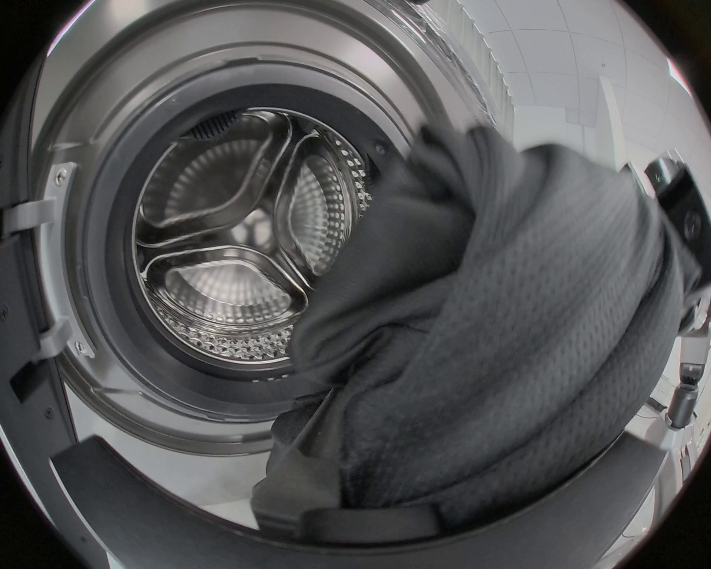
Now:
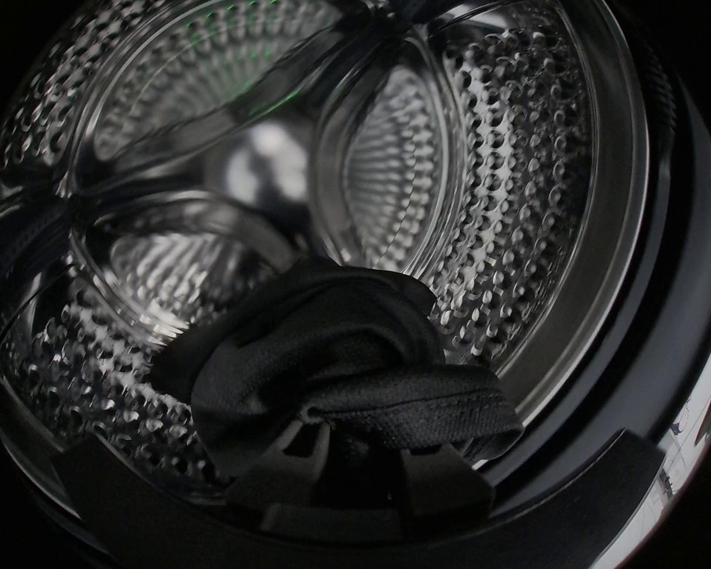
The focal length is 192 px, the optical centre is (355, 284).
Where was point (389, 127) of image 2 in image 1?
[303, 197]
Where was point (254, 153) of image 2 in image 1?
[245, 225]
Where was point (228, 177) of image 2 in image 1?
[234, 236]
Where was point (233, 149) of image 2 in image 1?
[235, 224]
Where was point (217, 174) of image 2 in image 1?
[229, 235]
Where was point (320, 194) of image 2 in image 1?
[275, 237]
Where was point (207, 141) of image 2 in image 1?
[223, 222]
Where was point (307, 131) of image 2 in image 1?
[265, 212]
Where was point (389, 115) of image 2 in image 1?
[302, 191]
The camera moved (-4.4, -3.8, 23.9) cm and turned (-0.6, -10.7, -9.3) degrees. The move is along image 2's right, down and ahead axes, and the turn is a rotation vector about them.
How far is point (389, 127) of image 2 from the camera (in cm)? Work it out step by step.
Same point in image 1: (303, 197)
Lens distortion: too large to triangulate
Depth ≈ 17.2 cm
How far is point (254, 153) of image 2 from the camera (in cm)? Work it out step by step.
Same point in image 1: (245, 225)
Lens distortion: too large to triangulate
Depth ≈ 13.1 cm
